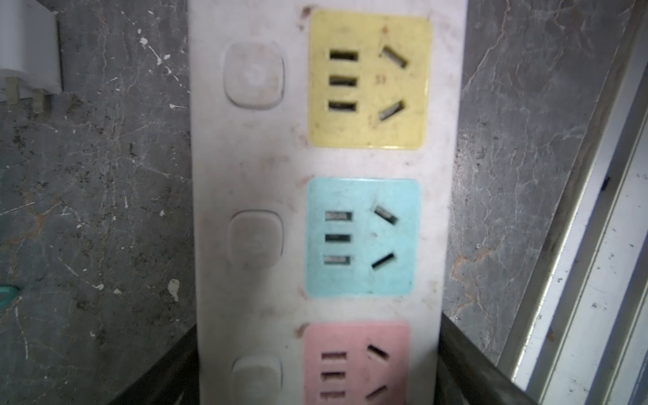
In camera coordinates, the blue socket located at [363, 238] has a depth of two inches.
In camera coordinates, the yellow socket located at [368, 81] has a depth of two inches.
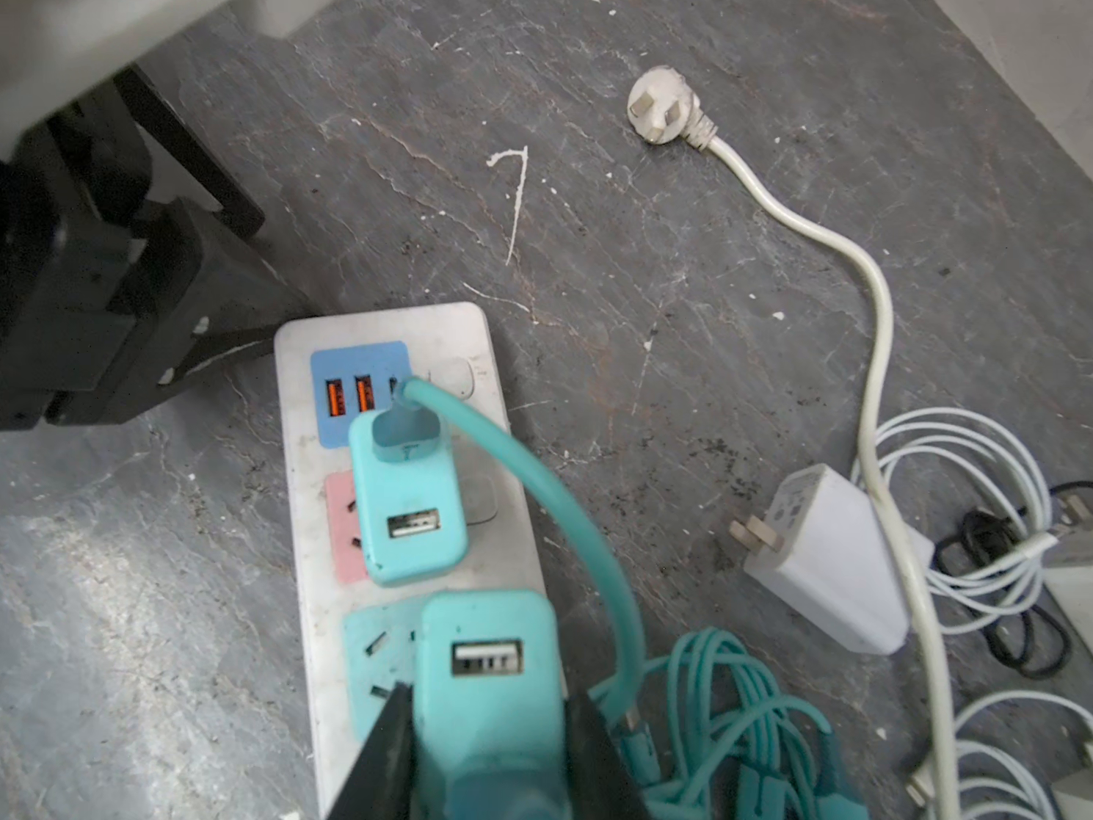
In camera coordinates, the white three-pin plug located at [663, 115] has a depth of ten inches.
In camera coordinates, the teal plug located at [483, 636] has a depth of three inches.
